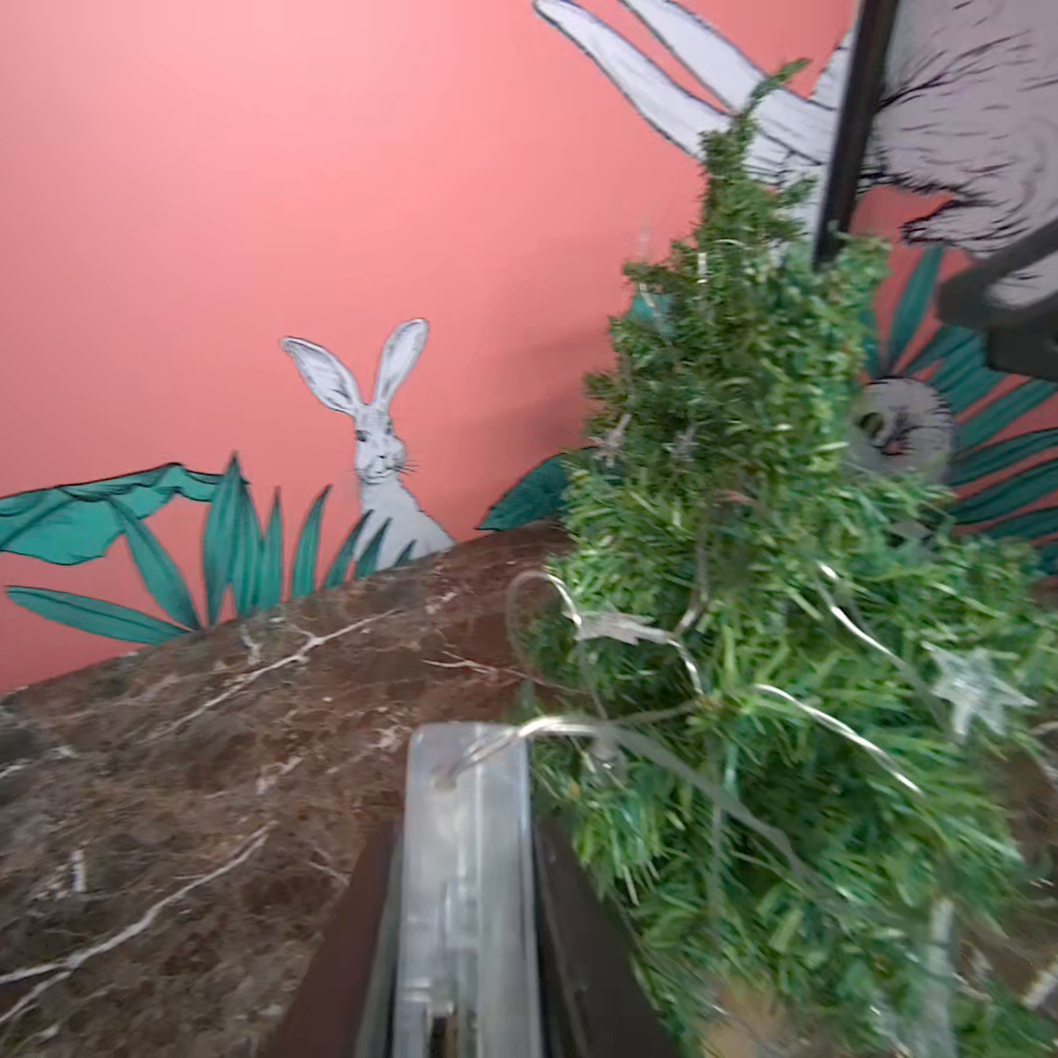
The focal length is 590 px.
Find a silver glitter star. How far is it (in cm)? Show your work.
Position in the image: (982, 699)
Edges: (928, 645), (1003, 730)
Span in the image = √((1003 - 928)² + (730 - 645)²) = 113 px
Real span ≈ 3.4 cm
Distance from the camera = focal length · real span / span in the image = 590 · 3.4 / 113 = 17.8 cm
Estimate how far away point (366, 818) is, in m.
0.49
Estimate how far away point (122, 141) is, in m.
0.52
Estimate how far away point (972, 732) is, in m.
0.19
